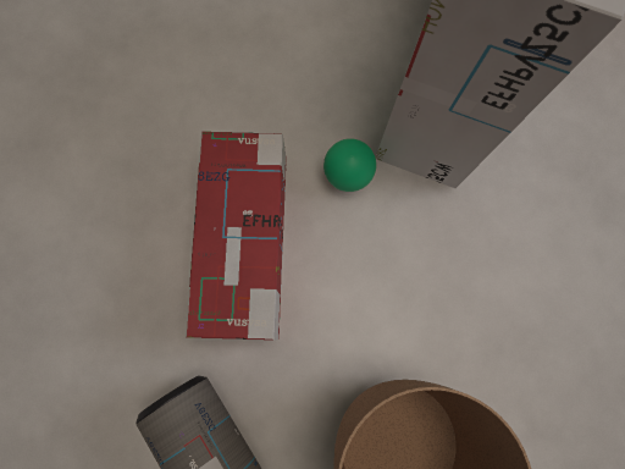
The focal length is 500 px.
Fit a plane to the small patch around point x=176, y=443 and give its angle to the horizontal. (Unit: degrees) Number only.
8
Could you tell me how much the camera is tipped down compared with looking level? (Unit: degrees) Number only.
79
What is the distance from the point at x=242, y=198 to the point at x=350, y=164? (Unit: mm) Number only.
82
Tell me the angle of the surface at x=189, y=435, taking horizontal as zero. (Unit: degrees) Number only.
12
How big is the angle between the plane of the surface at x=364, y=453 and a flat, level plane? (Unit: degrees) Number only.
0
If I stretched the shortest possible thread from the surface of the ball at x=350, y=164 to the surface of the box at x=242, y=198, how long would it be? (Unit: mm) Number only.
29
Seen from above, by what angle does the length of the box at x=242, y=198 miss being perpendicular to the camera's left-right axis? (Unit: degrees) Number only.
1
